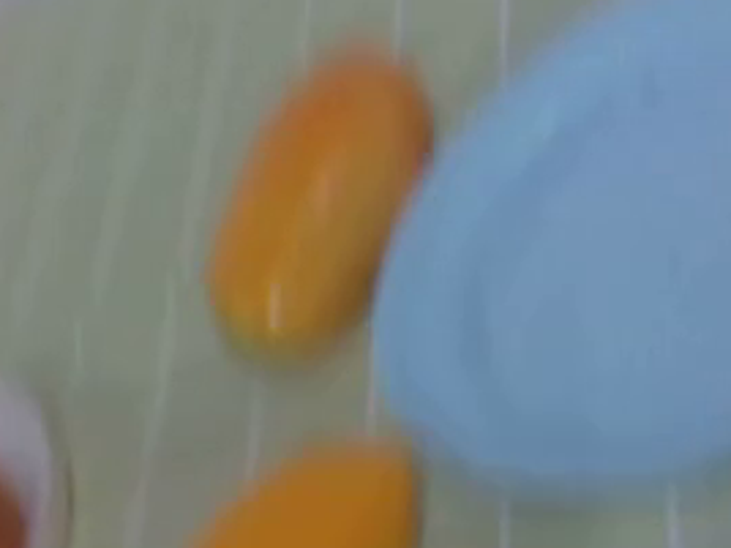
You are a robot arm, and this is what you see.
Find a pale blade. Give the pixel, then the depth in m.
not in frame

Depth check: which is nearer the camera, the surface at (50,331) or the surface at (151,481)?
the surface at (151,481)

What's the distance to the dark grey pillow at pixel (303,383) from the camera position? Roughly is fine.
not visible

